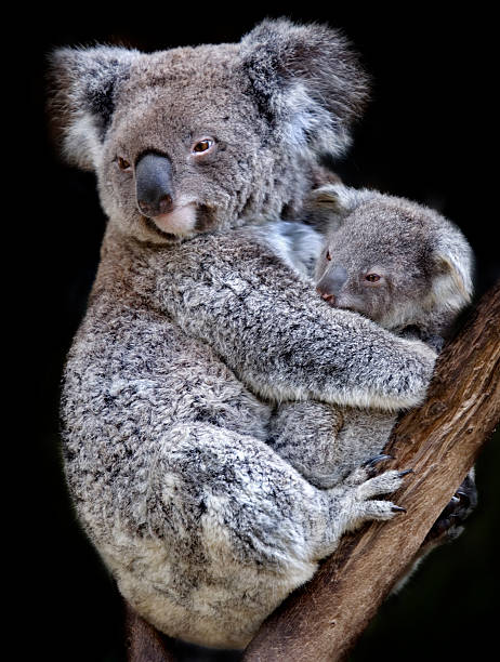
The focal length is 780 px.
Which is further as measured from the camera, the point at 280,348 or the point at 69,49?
the point at 69,49

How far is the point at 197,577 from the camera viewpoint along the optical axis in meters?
2.67

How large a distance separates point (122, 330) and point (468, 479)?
1.51 m

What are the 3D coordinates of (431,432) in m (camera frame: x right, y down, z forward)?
(0.62, 0.35, 2.67)

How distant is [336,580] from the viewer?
2.63m

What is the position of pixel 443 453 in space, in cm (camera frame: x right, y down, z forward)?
(66, 42, 264)

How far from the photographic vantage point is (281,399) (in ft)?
9.45

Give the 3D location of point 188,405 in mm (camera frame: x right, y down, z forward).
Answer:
(-221, 268, 2814)

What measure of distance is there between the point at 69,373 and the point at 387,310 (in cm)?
126

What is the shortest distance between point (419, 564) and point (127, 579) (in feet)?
4.31

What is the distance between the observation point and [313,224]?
10.7 ft

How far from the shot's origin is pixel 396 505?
2.59 metres

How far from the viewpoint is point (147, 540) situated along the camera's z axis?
8.97 feet

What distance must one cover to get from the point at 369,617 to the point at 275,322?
108 cm

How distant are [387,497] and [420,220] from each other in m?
1.08

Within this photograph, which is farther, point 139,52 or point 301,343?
point 139,52

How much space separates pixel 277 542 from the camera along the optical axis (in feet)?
8.33

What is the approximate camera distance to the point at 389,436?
9.09ft

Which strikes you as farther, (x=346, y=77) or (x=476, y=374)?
(x=346, y=77)

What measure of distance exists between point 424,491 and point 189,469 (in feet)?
2.60

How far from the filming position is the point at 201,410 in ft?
9.22
